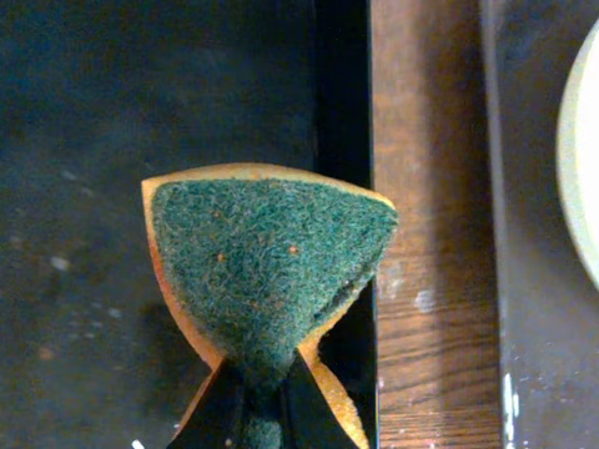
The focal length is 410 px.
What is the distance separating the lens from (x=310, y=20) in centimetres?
15.1

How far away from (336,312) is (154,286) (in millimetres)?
76

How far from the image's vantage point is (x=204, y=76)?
0.472 ft

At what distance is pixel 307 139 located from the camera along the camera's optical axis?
0.488ft

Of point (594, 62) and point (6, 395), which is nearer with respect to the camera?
point (6, 395)

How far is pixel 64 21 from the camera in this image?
0.137m

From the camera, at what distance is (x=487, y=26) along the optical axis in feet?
0.533

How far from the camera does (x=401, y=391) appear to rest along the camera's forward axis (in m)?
0.151

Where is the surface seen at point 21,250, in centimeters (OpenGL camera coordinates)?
(-9.5, -0.9, -13.1)

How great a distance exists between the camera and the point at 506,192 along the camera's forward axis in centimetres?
16.1

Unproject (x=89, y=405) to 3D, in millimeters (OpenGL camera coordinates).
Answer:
(-72, -62, -132)

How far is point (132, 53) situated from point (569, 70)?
169mm

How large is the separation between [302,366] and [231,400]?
0.062ft

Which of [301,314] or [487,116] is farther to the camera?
[487,116]

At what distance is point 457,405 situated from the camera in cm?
15.4

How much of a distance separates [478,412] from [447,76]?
127 millimetres

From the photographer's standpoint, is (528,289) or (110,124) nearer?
(110,124)

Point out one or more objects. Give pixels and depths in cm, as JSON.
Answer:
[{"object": "black tray", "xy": [15, 187], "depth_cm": 13.1}, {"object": "folded green-and-orange sponge", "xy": [266, 261], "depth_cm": 8.2}]
